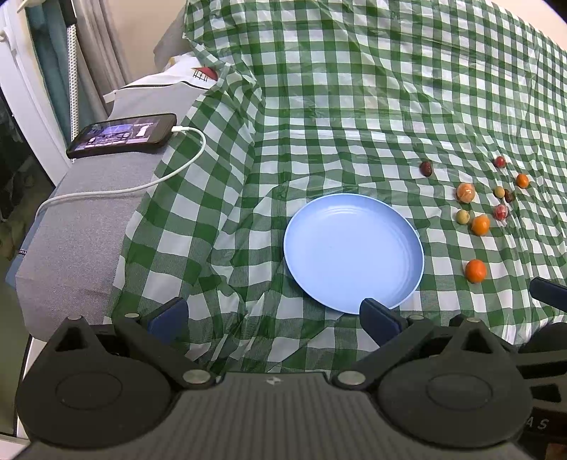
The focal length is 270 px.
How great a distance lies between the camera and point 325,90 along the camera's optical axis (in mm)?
560

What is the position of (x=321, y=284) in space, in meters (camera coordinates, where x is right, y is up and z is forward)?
(0.060, -0.063, 0.335)

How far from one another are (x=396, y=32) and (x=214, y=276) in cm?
68.5

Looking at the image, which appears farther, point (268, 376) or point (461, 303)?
point (461, 303)

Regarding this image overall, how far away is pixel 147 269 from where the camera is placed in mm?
225

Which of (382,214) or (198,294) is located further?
(382,214)

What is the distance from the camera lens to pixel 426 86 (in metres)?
0.529

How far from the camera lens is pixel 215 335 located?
0.257m

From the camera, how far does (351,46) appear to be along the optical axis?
0.493 m

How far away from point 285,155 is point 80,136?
375 mm

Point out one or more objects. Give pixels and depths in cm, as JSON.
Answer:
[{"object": "blue plate", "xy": [308, 255], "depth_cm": 35.9}, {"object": "green checked cloth", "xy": [319, 106], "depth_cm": 57.9}, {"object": "phone", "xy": [122, 140], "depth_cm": 28.2}, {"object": "dark fruit", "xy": [426, 168], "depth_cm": 46.1}]

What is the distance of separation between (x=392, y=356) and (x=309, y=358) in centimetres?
23.3

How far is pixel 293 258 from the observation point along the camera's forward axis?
0.347m

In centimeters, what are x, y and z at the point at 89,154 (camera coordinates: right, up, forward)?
(-24.8, 10.9, 27.5)

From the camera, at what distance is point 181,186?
1.038 feet

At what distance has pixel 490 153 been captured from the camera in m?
0.497

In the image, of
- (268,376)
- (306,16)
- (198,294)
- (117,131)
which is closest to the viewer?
(268,376)

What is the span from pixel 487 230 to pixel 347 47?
0.506m
